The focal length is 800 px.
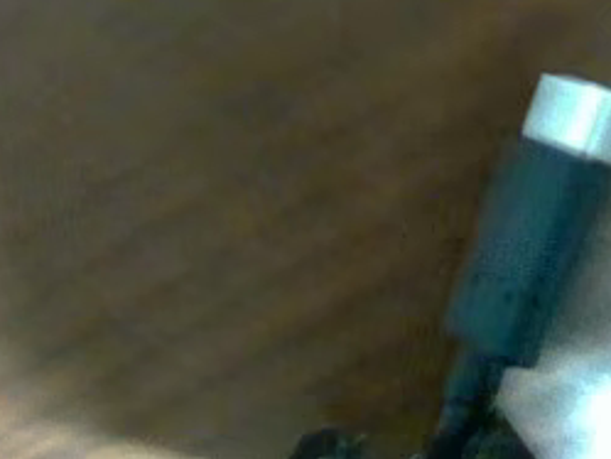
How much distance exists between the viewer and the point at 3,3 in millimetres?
94

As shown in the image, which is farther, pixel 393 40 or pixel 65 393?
pixel 65 393

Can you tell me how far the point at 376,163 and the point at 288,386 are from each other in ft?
0.10

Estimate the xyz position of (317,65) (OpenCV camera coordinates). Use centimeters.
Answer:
(0.2, -1.8, 8.8)

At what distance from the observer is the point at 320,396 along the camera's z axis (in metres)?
0.10

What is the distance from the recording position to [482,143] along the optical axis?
87mm

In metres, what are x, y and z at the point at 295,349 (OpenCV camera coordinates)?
(-0.001, 0.015, 0.100)

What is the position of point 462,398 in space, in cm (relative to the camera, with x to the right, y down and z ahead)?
(1.9, 2.0, 9.2)

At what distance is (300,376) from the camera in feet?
0.33

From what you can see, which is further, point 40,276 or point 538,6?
point 40,276

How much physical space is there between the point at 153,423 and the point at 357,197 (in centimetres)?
4.2

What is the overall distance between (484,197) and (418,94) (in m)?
0.01

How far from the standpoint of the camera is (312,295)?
0.318 feet

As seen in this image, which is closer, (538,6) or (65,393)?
(538,6)

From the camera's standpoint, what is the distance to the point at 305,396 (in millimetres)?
102

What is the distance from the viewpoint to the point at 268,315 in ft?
0.33

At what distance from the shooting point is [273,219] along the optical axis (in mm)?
95

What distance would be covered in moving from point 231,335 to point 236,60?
0.03 metres

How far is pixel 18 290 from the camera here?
0.11 m

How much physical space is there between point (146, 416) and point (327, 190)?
4.0 cm

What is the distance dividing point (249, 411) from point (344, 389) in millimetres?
13
